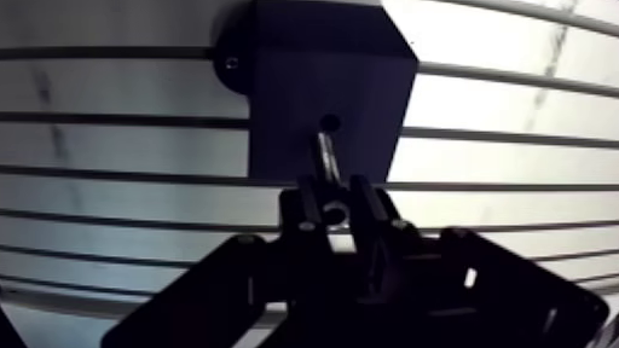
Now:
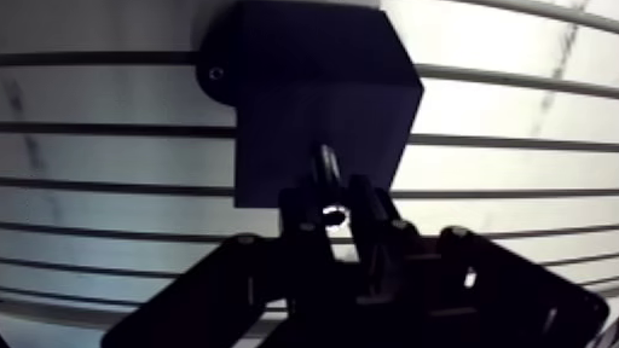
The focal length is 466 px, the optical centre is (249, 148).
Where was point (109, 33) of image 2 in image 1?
[136, 29]
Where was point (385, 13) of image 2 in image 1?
[385, 10]
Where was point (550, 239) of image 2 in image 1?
[546, 234]
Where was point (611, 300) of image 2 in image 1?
[608, 298]
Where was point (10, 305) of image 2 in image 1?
[25, 295]
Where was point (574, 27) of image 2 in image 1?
[564, 27]
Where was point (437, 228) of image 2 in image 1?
[436, 226]
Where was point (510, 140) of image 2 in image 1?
[506, 135]
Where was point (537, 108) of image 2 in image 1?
[531, 104]
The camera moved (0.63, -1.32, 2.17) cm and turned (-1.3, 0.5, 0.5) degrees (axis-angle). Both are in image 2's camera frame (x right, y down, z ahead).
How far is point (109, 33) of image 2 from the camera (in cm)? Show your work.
Same point in image 1: (136, 29)
Lens distortion: too large to triangulate
Depth ≈ 23.7 cm
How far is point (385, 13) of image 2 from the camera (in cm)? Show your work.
Same point in image 1: (385, 10)
Lens distortion: too large to triangulate
Depth ≈ 22.1 cm
